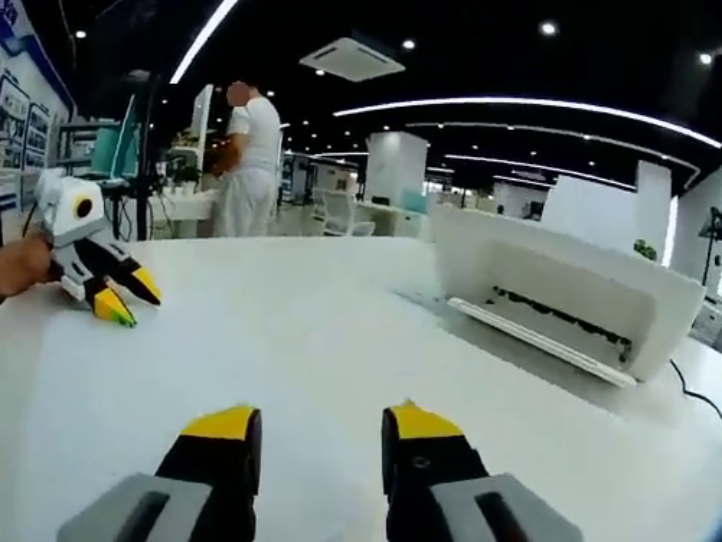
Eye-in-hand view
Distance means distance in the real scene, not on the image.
1. What distance separates the spot at (355, 417) from the spot at (143, 260)? Answer in a sentence.
Taking depth into account, the spot at (355, 417) and the spot at (143, 260) are 463 mm apart.
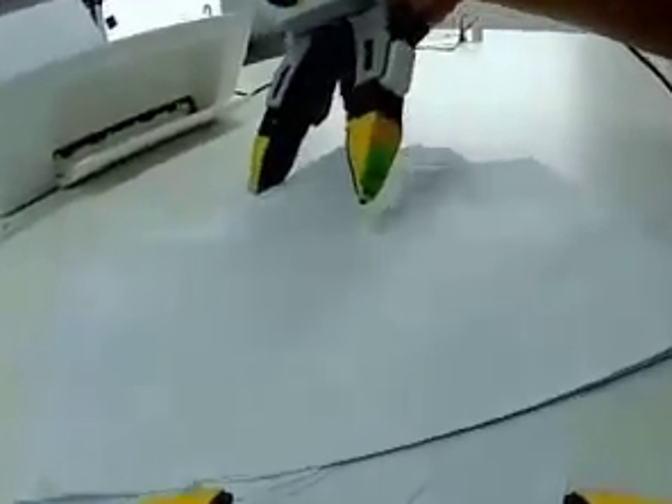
2. What distance separates the spot at (402, 241) from the spot at (468, 157)? Answer in a sentence.
Taking depth into account, the spot at (402, 241) and the spot at (468, 157) are 146 mm apart.
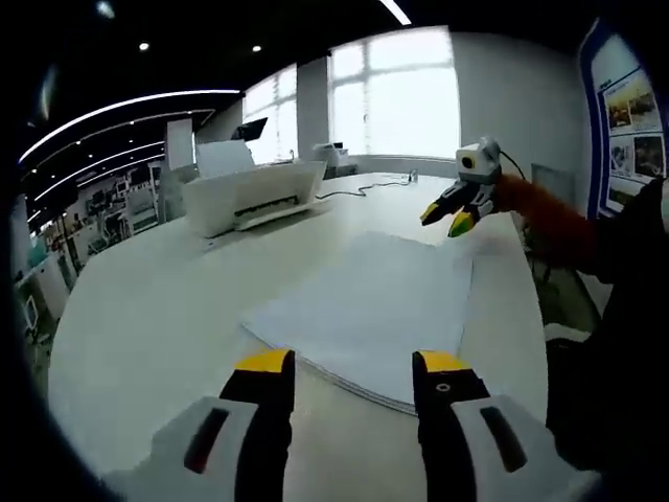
3. What distance separates the spot at (273, 222) from the spot at (207, 342)? Answer in a sentence.
Taking depth into account, the spot at (273, 222) and the spot at (207, 342) are 432 mm apart.
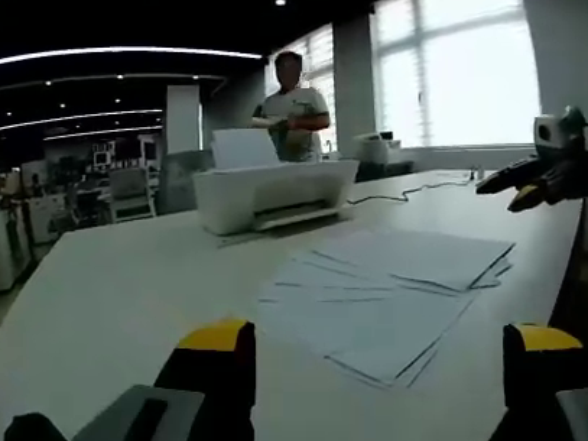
4. What distance separates the spot at (213, 204) from the spot at (487, 130)? Answer in a sentence.
Taking depth into account, the spot at (213, 204) and the spot at (487, 130) are 2393 mm apart.
